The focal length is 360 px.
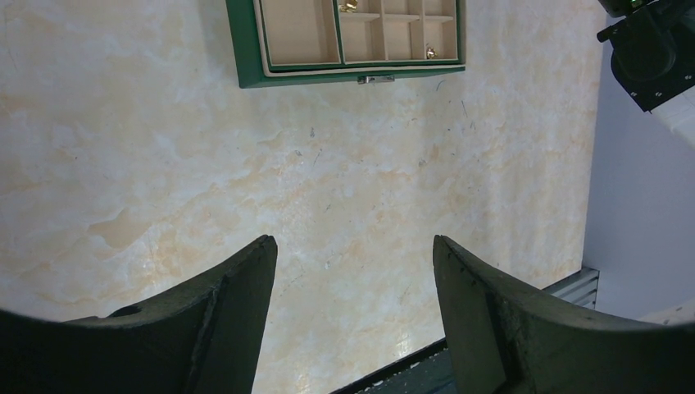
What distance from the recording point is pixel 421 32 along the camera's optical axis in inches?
13.73

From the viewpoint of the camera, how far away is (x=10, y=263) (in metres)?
0.250

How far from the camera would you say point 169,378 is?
63 mm

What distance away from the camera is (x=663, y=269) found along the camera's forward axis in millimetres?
682

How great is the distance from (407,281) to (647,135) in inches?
22.71

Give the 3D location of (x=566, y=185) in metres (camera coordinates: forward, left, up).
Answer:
(0.650, -0.395, 0.021)

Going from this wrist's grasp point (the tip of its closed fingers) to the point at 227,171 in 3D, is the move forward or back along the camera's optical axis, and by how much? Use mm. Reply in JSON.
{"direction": "forward", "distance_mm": 173}

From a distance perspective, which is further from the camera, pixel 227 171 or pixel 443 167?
pixel 443 167

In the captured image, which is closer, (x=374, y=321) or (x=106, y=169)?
(x=106, y=169)

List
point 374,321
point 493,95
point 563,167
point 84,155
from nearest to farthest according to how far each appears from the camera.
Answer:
point 84,155 → point 374,321 → point 493,95 → point 563,167

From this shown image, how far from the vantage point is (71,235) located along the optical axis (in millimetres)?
267

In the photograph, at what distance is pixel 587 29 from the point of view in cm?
60.5

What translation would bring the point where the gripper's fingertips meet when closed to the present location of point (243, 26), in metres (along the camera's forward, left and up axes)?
(0.128, 0.086, 0.153)

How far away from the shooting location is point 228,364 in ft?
0.304

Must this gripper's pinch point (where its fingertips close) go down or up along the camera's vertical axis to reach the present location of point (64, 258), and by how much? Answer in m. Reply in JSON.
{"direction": "down", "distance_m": 0.027}

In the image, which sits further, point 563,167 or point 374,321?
point 563,167

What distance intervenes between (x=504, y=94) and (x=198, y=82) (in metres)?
0.416

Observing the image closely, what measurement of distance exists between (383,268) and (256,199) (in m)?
0.187

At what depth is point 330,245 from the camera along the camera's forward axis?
1.296 feet

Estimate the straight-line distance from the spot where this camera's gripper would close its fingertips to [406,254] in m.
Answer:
0.322

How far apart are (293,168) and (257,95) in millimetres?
77

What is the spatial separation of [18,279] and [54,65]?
156mm

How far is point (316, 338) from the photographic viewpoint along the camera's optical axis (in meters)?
0.405

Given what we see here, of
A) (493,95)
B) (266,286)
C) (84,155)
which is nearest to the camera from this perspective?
(266,286)

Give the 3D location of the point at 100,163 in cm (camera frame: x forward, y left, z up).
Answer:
(27.0, 19.5, 2.6)

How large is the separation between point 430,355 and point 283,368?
0.775 feet

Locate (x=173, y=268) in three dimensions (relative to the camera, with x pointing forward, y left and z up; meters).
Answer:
(0.310, 0.158, -0.063)
